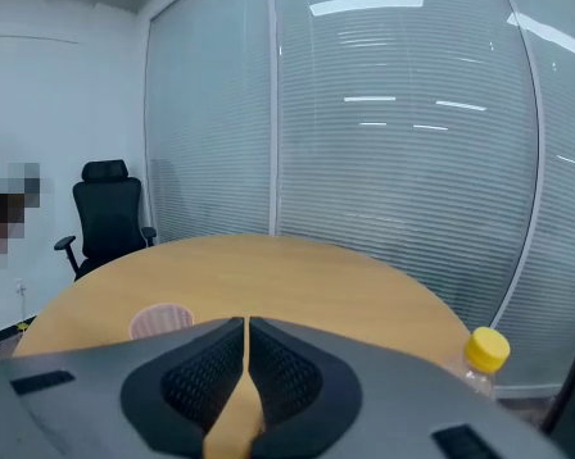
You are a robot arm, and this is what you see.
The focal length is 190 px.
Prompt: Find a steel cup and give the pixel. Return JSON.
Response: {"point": null}

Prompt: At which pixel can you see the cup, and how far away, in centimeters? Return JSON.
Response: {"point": [162, 321], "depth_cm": 23.5}

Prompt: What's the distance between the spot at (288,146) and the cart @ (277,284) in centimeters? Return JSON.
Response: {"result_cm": null}

